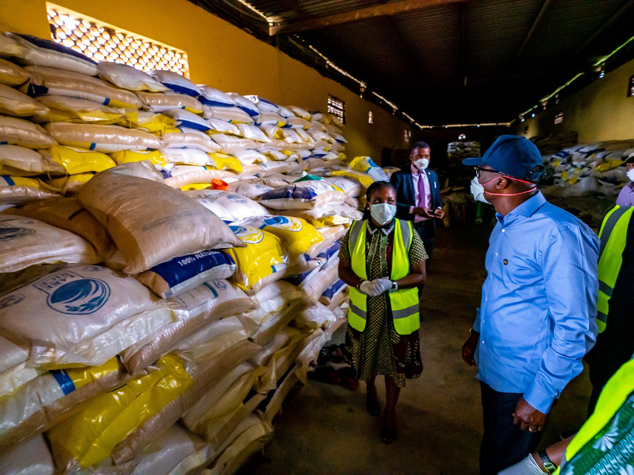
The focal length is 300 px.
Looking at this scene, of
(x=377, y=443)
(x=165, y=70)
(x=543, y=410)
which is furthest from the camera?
(x=165, y=70)

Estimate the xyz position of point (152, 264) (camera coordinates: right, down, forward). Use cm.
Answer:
(-70, 11, 125)

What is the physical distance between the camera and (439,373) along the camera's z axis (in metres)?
2.58

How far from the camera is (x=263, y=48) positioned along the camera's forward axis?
507 cm

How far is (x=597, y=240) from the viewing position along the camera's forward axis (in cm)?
118

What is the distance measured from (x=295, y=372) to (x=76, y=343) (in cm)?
157

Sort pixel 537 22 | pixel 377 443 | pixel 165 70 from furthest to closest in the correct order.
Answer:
pixel 537 22
pixel 165 70
pixel 377 443

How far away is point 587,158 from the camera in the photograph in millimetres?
6151

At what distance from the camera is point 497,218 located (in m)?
1.43

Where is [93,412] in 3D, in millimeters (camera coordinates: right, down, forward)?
(-795, 622, 1031)

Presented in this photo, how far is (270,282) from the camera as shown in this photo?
198 cm

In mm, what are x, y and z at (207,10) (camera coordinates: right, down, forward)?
(-1454, -3001, 3922)

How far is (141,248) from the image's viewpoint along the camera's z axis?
1.24 metres

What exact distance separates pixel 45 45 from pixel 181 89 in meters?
1.03

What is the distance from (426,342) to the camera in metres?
3.03

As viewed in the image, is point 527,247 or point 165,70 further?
point 165,70

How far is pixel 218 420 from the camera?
1469mm

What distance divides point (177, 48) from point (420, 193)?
3273 millimetres

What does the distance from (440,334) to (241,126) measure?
309cm

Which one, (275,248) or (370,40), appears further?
(370,40)

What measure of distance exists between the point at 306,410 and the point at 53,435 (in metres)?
1.53

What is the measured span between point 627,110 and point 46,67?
997 cm

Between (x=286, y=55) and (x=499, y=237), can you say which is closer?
(x=499, y=237)
